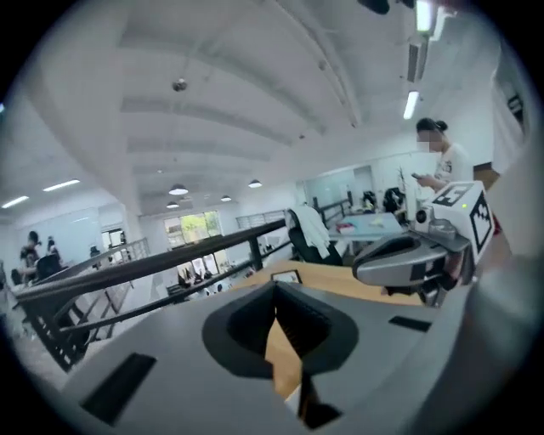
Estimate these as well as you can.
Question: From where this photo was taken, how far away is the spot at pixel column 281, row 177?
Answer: 551 cm

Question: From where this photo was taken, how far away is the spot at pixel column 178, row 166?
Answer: 404 cm

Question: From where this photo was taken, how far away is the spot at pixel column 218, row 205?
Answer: 620 cm

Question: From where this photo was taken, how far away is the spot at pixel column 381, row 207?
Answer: 373 cm

